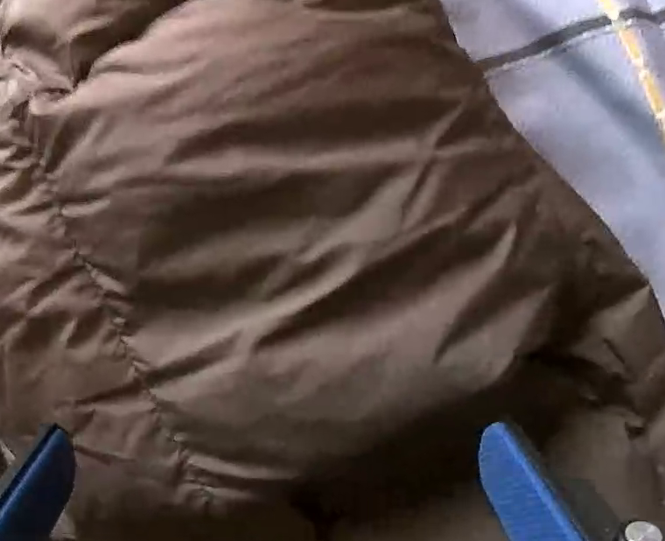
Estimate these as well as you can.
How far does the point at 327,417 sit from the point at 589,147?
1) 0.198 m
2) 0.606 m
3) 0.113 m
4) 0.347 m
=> 3)
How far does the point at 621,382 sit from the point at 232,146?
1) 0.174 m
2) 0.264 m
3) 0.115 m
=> 3)
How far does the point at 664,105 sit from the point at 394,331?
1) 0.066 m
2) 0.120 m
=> 2)
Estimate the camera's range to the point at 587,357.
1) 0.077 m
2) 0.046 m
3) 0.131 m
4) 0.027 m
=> 3)
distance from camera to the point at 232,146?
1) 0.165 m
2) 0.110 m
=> 2)
